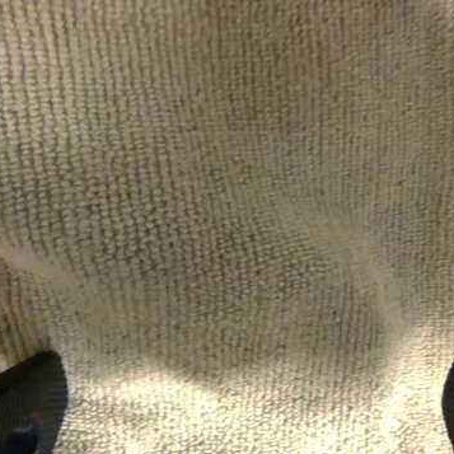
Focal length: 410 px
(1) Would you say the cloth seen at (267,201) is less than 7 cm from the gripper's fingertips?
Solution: yes
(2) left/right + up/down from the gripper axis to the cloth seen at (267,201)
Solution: right: 0.5 cm, up: 3.5 cm
